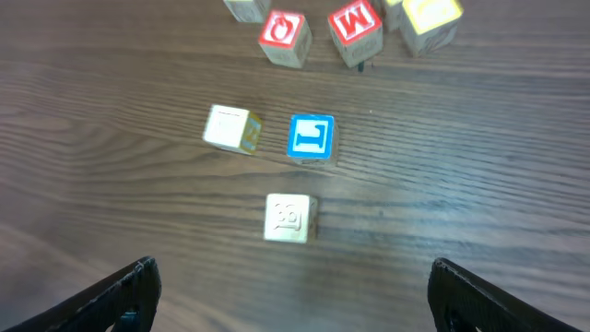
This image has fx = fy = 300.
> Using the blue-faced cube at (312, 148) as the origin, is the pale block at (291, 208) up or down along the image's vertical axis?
down
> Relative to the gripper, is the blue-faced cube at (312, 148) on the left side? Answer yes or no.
No.
